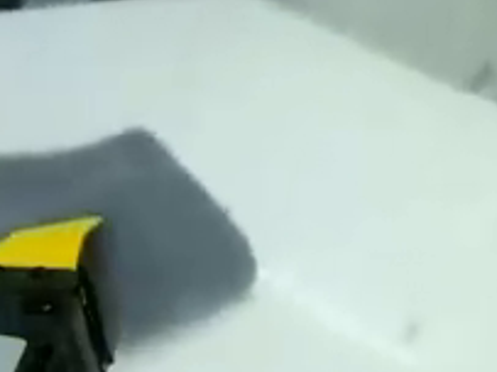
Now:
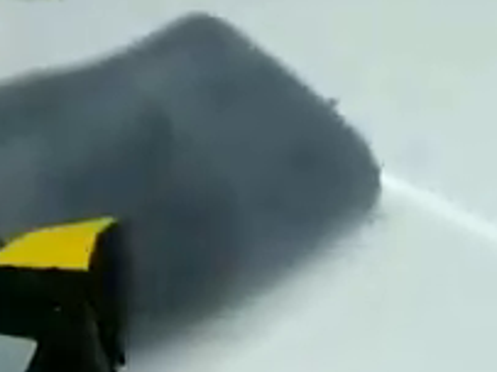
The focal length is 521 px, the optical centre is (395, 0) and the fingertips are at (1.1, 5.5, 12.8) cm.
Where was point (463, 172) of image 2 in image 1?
[319, 274]
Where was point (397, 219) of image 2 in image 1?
[267, 298]
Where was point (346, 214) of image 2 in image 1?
[229, 292]
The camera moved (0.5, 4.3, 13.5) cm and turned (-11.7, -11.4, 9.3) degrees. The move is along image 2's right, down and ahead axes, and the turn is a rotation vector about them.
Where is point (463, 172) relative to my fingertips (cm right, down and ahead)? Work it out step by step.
Match in image 1: (319, 274)
Lens distortion: too large to triangulate
Estimated depth ≈ 31.7 cm
Right of the camera ≈ 4.4 cm
Down from the camera ≈ 11.0 cm
Offset = (right, down, depth) − fingertips = (4.4, 11.0, 31.7) − (1.1, 5.5, 12.8) = (3.3, 5.5, 18.9) cm
Between the fingers? no
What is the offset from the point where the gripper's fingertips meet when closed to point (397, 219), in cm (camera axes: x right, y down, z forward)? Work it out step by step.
Match in image 1: (267, 298)
Lens distortion: too large to triangulate
Estimated depth ≈ 27.8 cm
Right of the camera ≈ 0.1 cm
Down from the camera ≈ 12.4 cm
Offset = (right, down, depth) − fingertips = (0.1, 12.4, 27.8) − (1.1, 5.5, 12.8) = (-1.0, 6.9, 15.0) cm
Between the fingers? no
